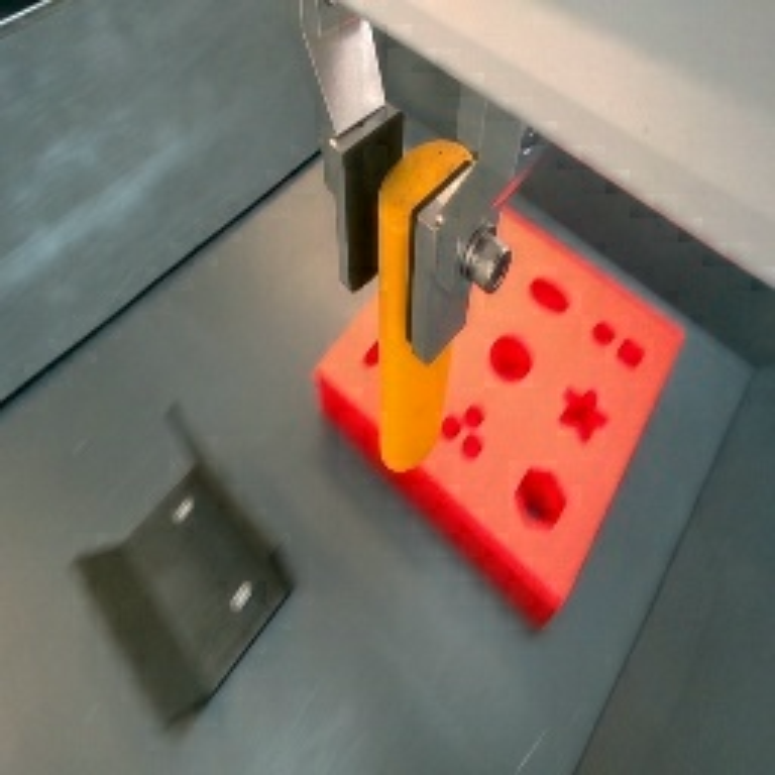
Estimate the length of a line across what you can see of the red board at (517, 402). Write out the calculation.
Actual size ≈ 24.3 cm
Edge pixels: (416, 504), (628, 292)
Size in the image = √((628 - 416)² + (504 - 292)²) = 300 px
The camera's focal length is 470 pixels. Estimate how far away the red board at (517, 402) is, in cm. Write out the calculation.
Depth = focal length · actual size / size in the image = 470 · 24.3 / 300 = 38.1 cm
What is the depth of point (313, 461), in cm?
41.2
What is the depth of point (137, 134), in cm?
48.2
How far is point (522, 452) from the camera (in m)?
0.361
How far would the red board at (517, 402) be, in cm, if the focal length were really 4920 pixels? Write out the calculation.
Depth = focal length · actual size / size in the image = 4920 · 24.3 / 300 = 398.5 cm
